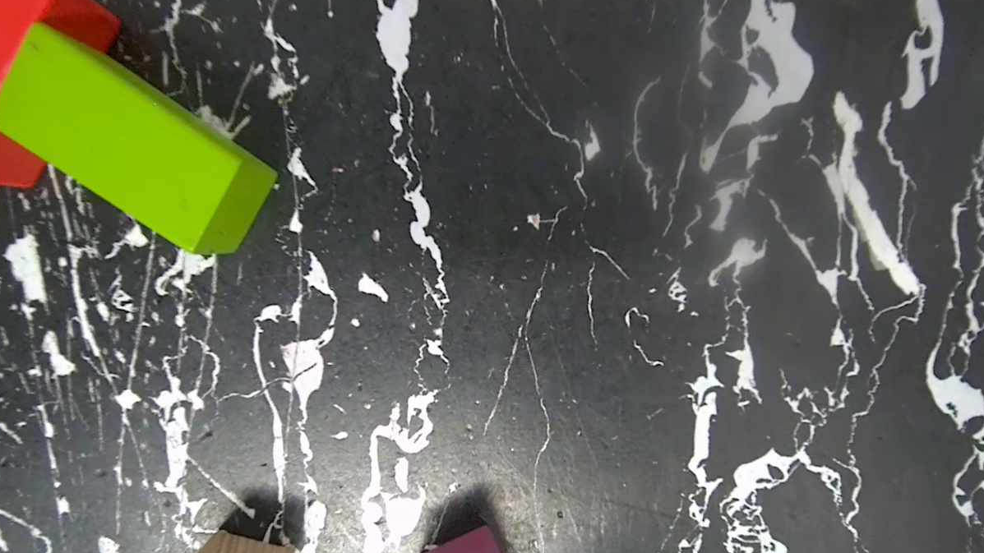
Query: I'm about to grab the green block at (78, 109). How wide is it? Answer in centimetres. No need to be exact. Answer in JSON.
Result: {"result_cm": 3}
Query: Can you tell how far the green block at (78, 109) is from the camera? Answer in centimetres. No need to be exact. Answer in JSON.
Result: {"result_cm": 15}
